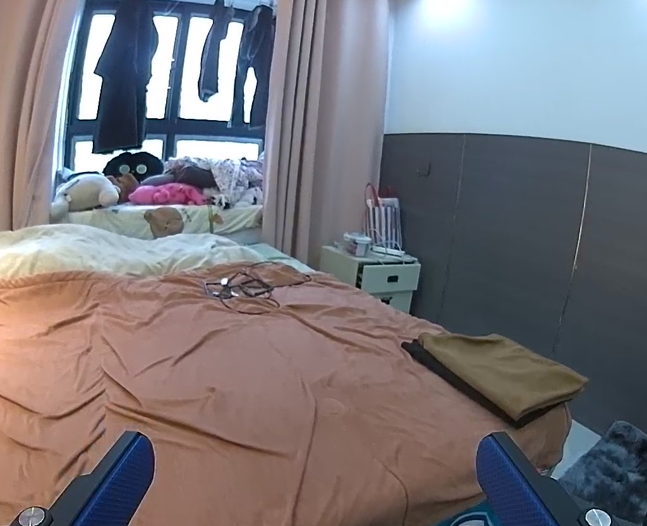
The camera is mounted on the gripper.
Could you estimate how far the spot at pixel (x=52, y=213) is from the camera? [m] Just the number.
1.51
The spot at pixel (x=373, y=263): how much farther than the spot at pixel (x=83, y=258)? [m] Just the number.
0.81
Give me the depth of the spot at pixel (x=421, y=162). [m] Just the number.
2.08
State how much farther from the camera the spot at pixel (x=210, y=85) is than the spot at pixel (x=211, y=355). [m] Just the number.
1.47
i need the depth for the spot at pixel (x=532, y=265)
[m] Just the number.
1.54
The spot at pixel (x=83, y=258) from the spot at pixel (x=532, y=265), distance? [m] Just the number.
1.78
